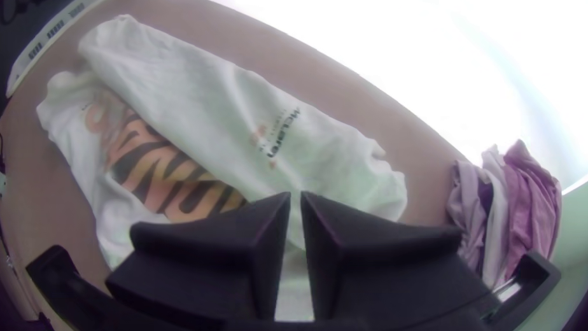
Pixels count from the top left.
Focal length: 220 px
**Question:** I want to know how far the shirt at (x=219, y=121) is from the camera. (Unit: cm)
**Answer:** 23.0 cm

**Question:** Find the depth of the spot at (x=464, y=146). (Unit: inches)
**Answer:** 13.3 in

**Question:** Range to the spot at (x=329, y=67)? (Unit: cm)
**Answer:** 33.4 cm

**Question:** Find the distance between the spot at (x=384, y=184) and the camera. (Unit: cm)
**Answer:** 21.2 cm

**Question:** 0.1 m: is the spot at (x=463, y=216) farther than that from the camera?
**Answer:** Yes

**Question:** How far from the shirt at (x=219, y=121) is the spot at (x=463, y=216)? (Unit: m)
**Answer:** 0.357 m

